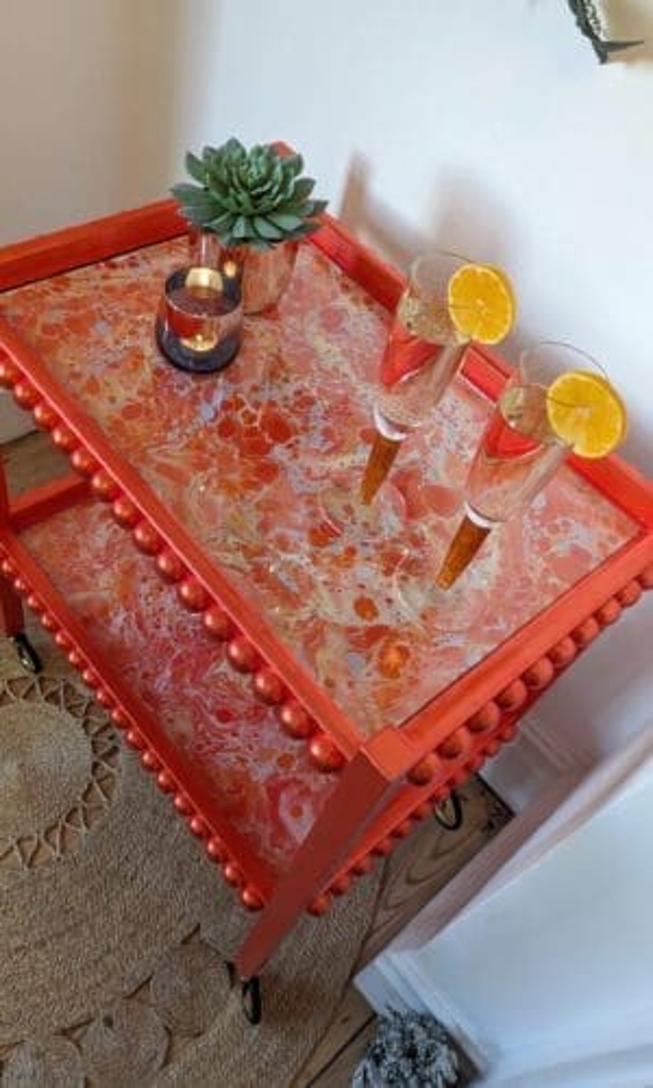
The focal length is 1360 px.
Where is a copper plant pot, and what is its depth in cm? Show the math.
Location: (253, 268)
Edges: (192, 244), (288, 283)
Size in pixels = √((288 − 192)² + (283 − 244)²) = 104 px
True size ≈ 8.0 cm
Depth = focal length × true size / size in pixels = 1360 × 8.0 / 104 = 104.6 cm
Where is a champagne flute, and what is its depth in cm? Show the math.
Location: (512, 473)
Edges: (414, 612), (586, 355)
Size in pixels = √((586 − 414)² + (612 − 355)²) = 309 px
True size ≈ 21.5 cm
Depth = focal length × true size / size in pixels = 1360 × 21.5 / 309 = 94.6 cm
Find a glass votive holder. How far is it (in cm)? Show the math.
Location: (201, 318)
Edges: (190, 371), (212, 268)
Size in pixels = √((212 − 190)² + (371 − 268)²) = 105 px
True size ≈ 7.9 cm
Depth = focal length × true size / size in pixels = 1360 × 7.9 / 105 = 102.3 cm
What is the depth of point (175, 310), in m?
1.005
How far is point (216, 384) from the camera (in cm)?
104.3
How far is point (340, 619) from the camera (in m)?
0.943
